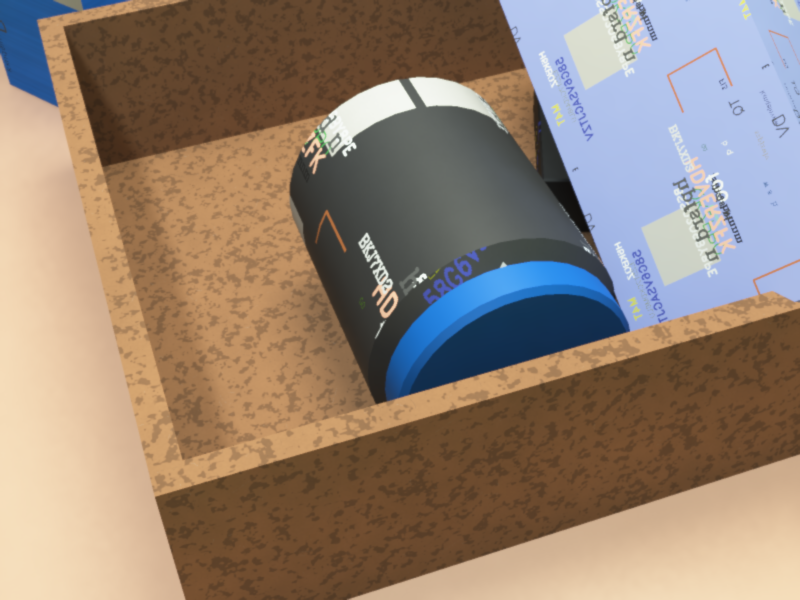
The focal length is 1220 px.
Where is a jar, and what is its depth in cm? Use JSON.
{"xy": [442, 241], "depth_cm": 37.1}
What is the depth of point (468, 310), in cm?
35.6
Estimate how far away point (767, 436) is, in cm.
40.2
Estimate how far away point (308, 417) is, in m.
0.434
